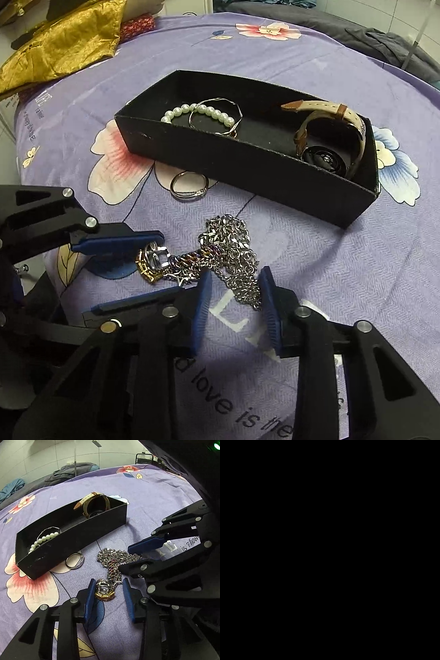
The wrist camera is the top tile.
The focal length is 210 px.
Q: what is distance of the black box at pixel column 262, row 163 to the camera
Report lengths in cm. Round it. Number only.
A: 12
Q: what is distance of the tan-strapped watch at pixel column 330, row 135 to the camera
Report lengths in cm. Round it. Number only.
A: 17
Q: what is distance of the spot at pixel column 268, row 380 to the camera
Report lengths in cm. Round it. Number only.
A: 9
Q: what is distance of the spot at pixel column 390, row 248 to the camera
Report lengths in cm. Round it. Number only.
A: 11
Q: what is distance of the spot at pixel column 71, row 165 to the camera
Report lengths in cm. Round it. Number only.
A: 18
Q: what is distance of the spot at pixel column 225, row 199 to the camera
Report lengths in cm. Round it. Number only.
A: 15
